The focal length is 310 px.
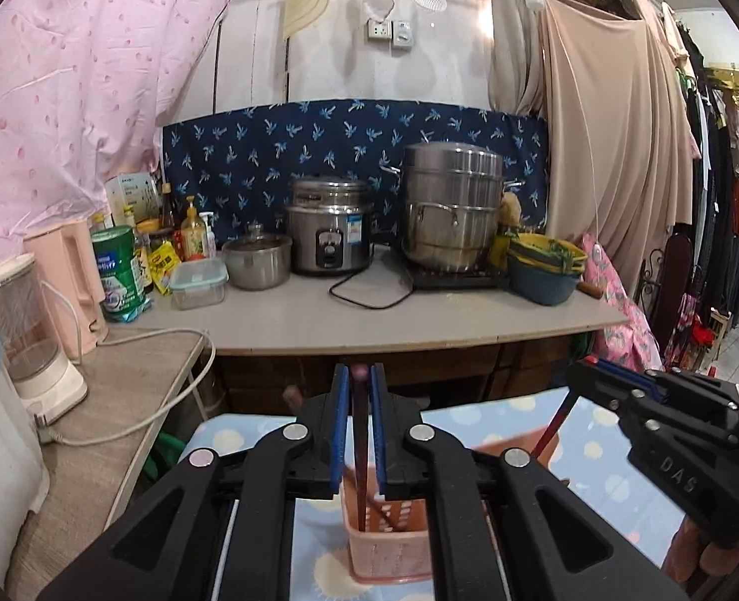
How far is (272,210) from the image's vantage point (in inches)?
39.98

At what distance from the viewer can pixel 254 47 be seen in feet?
2.652

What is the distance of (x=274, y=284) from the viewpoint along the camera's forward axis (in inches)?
30.52

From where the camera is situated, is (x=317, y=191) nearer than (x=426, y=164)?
No

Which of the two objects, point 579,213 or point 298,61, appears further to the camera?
point 579,213

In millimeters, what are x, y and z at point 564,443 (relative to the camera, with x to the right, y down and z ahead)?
(290, 214, 354)

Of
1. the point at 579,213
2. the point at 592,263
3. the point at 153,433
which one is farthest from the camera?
the point at 579,213

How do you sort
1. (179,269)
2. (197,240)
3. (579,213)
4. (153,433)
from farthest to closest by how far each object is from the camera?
(579,213) > (197,240) > (179,269) > (153,433)

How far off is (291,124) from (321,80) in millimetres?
245

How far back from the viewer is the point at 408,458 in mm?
74

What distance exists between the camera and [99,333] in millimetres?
429

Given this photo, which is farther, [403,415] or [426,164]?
[426,164]

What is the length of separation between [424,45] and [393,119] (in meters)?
0.414

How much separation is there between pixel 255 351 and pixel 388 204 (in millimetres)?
724

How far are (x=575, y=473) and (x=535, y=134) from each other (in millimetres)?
1145

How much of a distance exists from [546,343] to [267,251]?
2.611 ft

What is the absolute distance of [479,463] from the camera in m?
0.072

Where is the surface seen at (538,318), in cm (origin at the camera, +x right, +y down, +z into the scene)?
(40.5, 4.5, 66.0)

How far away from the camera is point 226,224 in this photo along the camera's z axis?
3.390 feet

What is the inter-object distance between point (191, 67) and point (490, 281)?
4.213 ft

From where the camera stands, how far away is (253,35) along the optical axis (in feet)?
2.569

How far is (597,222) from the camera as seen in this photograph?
917 mm

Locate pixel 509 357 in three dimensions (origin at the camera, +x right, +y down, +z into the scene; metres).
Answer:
(0.398, 0.164, 0.801)
